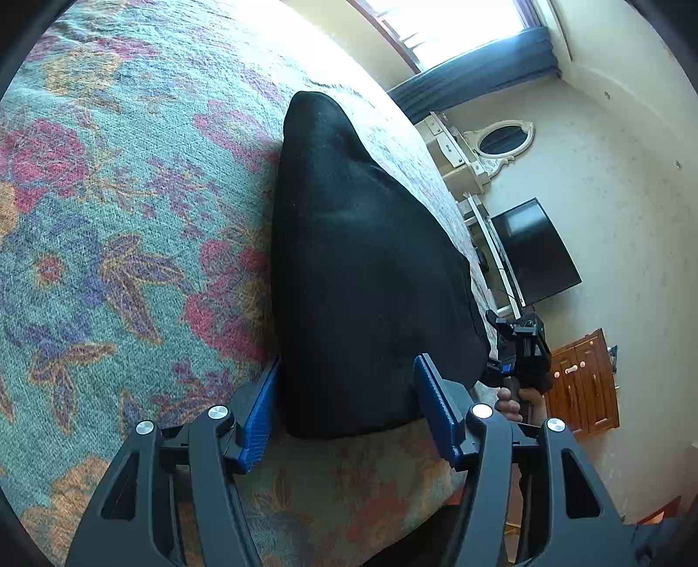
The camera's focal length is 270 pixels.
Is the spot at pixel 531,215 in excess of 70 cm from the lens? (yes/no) yes
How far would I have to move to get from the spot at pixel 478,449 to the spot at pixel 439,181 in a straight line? 122.6 cm
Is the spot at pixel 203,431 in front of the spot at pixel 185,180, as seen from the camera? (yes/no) yes
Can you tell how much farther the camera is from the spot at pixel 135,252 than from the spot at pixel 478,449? 2.0 cm
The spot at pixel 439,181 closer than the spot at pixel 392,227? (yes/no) no
